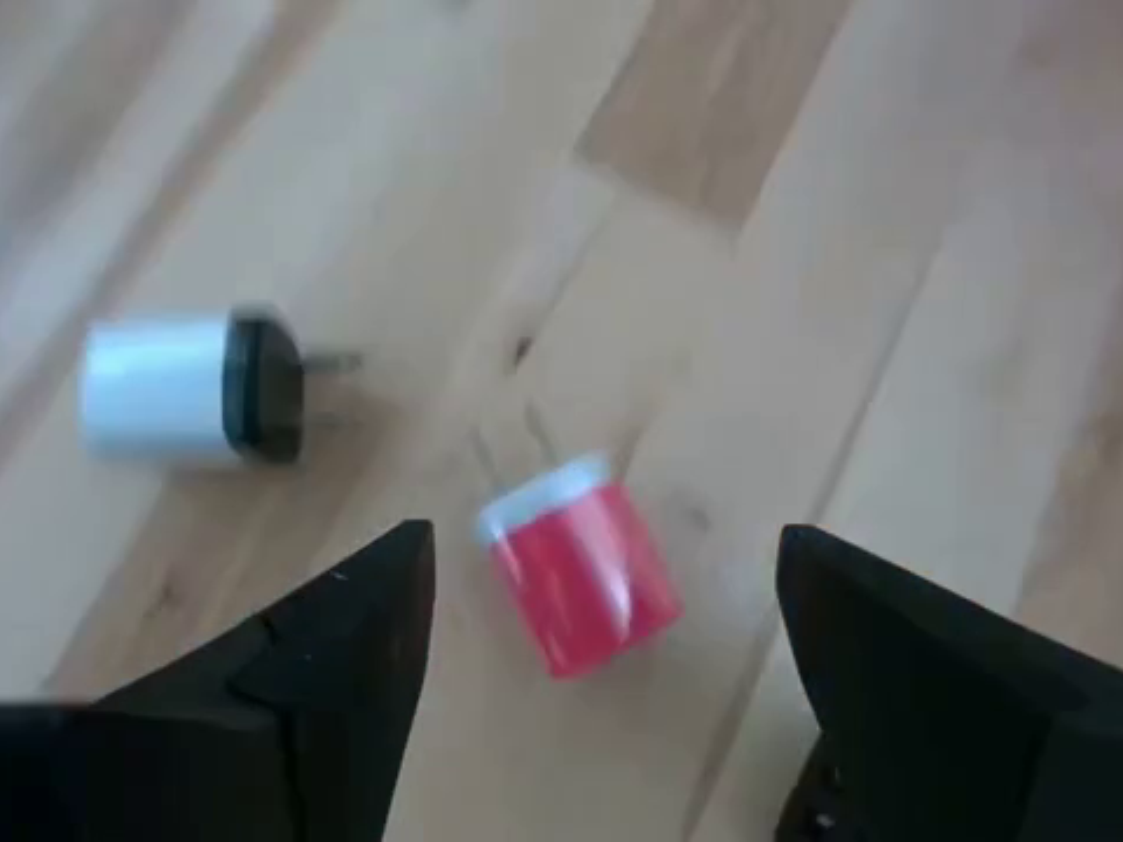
Going sideways from the right border of the picture to the white charger seen at <190, 387>, would the path cross the small red plug-in charger seen at <579, 574>'s horizontal position?
Answer: yes
Calling sorted(objects, key=lambda o: o.y) on pixel coordinates with y pointing down, which is last, the small red plug-in charger seen at <579, 574> or the white charger seen at <190, 387>?
Answer: the small red plug-in charger
Measuring horizontal pixel position from the image's left edge, is the white charger seen at <190, 387> farther from that edge than the small red plug-in charger seen at <579, 574>?
Answer: no
